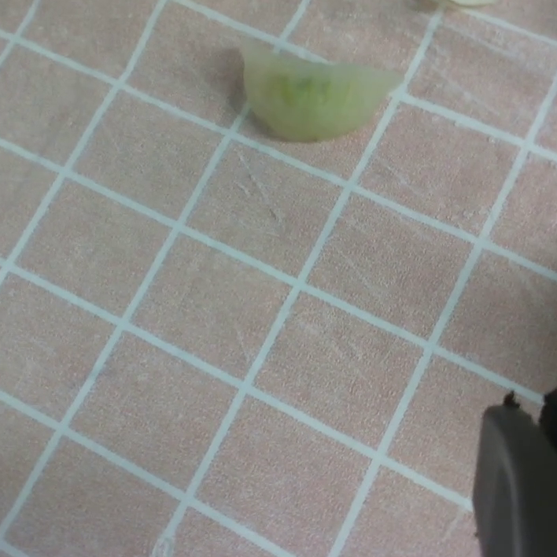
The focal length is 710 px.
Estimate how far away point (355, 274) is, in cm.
24.5
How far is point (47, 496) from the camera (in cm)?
23.5
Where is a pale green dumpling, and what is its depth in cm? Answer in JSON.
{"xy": [315, 99], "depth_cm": 24.4}
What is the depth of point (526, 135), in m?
0.253
